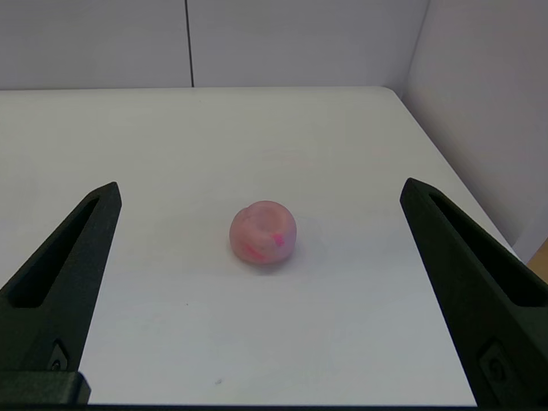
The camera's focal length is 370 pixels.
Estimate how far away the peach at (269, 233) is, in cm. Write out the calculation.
Physical size ≈ 6.4 cm
Edges: (229, 233), (296, 233)
Size in pixels = 296 - 229 = 67 px
Depth = focal length * physical size / size in pixels = 370 * 6.4 / 67 = 35.3 cm
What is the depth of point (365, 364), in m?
0.287
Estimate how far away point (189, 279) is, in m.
0.358
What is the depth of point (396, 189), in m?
0.451
